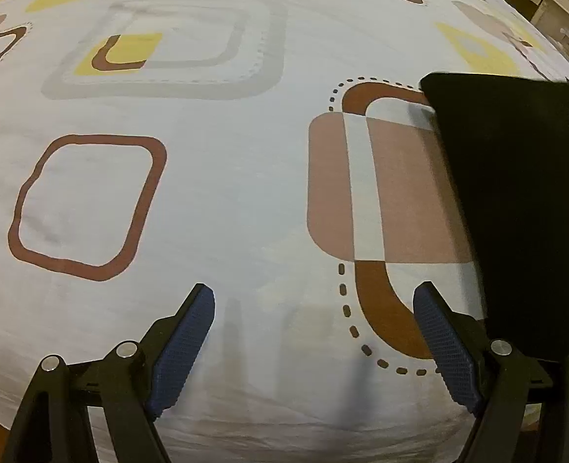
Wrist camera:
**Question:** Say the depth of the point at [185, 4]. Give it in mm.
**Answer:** 274mm

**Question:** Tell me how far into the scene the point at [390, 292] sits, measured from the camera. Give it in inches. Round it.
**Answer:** 6in

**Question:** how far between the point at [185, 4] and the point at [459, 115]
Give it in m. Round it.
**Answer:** 0.33m

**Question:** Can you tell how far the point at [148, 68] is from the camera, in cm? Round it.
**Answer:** 21cm

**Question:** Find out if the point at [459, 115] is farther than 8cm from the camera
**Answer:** yes

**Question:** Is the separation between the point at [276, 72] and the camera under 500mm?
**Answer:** yes

